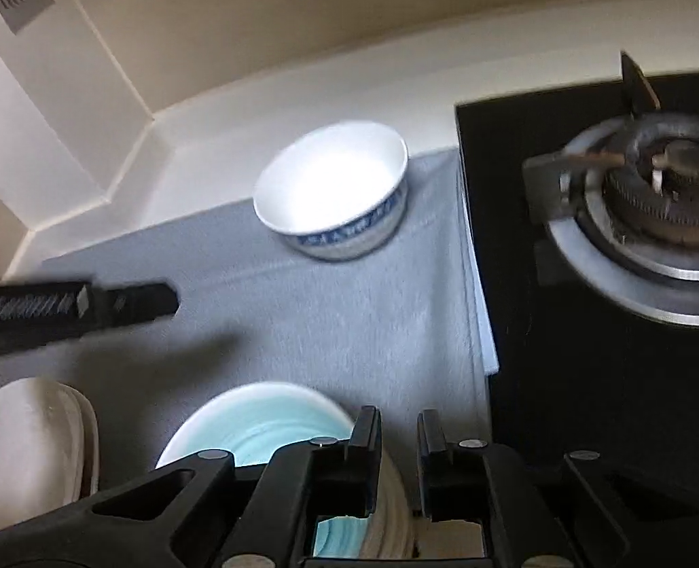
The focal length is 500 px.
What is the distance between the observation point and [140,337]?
42.6 cm

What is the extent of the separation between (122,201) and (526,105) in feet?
1.431

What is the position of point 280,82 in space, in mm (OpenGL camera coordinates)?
(-82, 230, -548)

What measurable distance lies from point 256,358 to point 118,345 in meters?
0.158

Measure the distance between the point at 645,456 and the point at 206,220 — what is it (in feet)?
1.391

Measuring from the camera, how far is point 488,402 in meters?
0.276

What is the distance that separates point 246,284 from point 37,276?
0.323m

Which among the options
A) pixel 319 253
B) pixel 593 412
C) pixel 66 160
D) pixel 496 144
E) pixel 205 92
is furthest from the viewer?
pixel 205 92

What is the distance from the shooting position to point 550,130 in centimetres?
40.1

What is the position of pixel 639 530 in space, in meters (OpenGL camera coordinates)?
(0.040, -0.035, -0.056)

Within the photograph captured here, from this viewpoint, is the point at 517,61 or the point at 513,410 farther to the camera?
the point at 517,61

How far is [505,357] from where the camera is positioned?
0.294 meters

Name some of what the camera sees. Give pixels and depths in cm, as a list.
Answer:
- white bowl (336, 189): 40.8 cm

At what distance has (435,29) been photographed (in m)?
0.486

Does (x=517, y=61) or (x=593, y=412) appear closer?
(x=593, y=412)

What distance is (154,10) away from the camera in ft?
1.598

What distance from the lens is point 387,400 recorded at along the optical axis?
0.305 metres

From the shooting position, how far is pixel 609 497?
0.219ft
